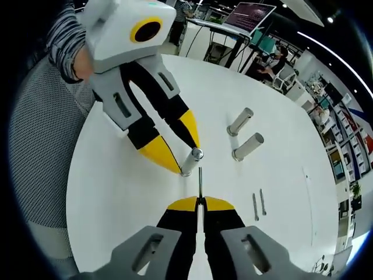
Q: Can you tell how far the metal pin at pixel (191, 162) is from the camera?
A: approximately 13.5 centimeters
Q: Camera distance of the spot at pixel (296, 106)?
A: approximately 57.6 centimeters
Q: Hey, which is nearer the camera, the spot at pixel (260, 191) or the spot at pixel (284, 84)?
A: the spot at pixel (260, 191)
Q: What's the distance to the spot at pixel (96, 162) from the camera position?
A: approximately 14.1 centimeters
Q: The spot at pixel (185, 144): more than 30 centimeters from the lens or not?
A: no
